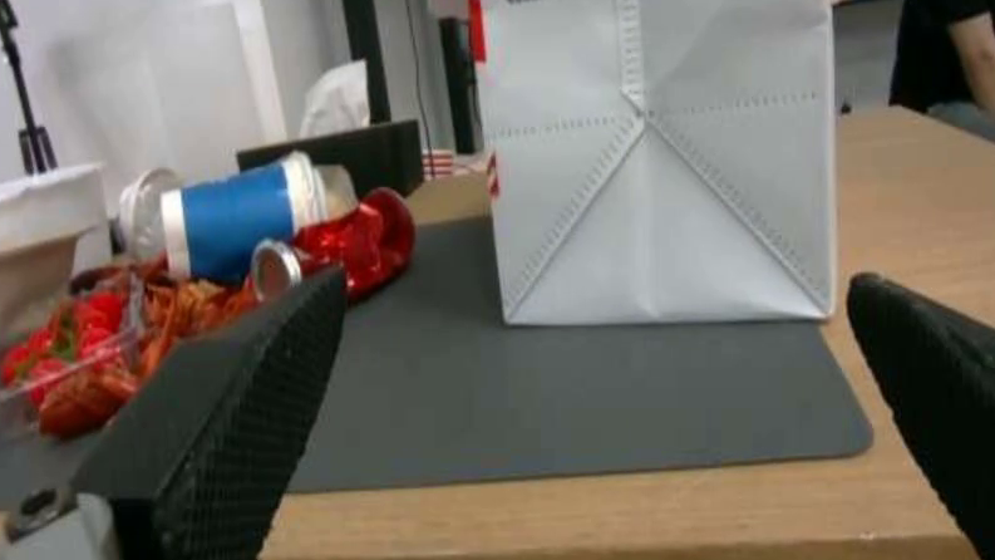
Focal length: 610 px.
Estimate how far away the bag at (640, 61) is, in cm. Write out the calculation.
Real size ≈ 18.7 cm
Opposite edges: (477, 65), (832, 58)
Size in the image = √((832 − 477)² + (65 − 58)²) = 355 px
Depth = focal length × real size / size in the image = 610 × 18.7 / 355 = 32.1 cm
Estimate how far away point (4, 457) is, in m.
0.349
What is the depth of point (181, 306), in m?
0.449
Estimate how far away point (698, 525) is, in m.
0.203
